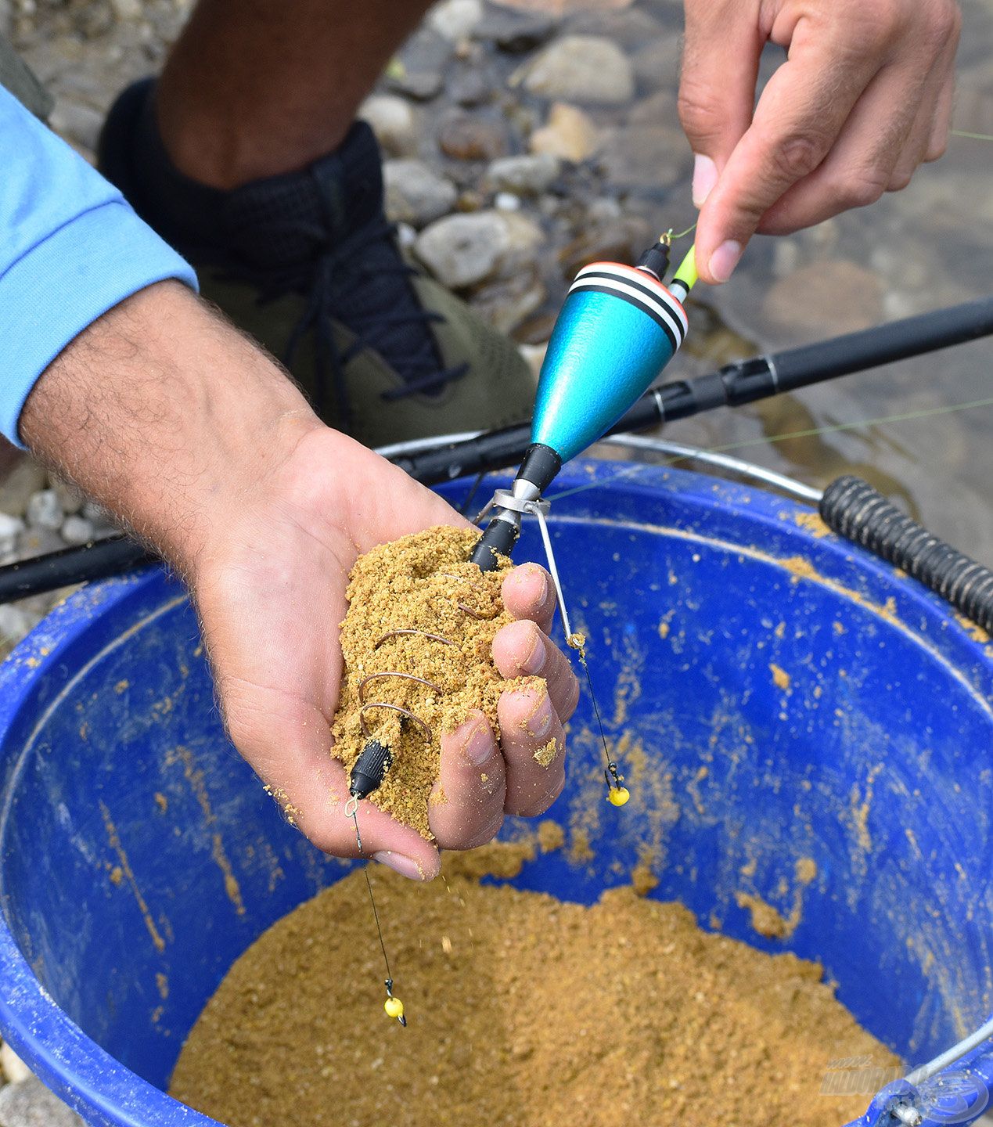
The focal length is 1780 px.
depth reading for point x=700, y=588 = 24.2 inches.
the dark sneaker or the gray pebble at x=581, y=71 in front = The dark sneaker.
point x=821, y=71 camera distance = 20.3 inches.
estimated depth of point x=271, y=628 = 19.9 inches.
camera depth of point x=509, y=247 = 36.8 inches.
